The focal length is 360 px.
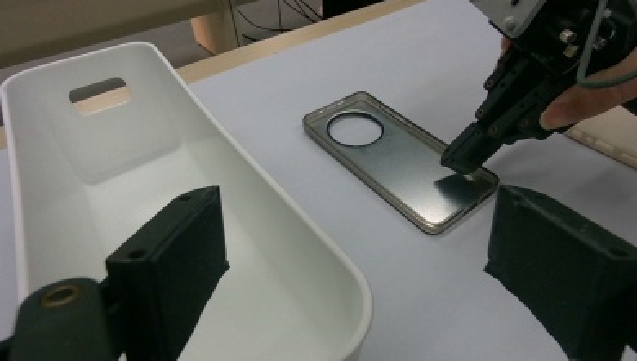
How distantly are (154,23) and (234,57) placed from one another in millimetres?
1233

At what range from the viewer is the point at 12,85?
235mm

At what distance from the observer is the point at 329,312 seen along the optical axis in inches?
6.51

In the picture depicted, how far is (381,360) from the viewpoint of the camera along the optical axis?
0.188 meters

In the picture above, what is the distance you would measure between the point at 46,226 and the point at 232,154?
0.310ft

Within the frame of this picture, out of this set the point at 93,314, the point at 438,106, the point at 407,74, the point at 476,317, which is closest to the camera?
the point at 93,314

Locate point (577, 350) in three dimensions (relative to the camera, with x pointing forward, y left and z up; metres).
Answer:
(0.070, -0.053, -0.035)

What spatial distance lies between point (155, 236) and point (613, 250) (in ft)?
0.288

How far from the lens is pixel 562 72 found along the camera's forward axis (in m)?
0.198

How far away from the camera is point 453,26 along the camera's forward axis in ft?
1.643

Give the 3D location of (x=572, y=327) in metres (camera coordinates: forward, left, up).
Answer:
(0.071, -0.053, -0.031)

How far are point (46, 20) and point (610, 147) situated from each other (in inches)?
65.38

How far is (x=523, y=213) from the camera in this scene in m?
0.084

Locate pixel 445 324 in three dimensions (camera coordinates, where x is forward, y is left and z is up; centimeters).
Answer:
(20.0, -7.3, -8.2)

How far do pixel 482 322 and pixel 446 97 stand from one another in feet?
0.802

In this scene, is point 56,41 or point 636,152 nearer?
point 636,152

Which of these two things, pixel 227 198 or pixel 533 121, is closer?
pixel 533 121

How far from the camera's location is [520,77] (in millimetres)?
231

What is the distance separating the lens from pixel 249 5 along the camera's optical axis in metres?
2.276

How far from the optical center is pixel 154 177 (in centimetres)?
29.6

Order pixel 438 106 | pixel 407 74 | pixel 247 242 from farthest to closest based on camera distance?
pixel 407 74, pixel 438 106, pixel 247 242

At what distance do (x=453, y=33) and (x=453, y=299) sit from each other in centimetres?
40.5
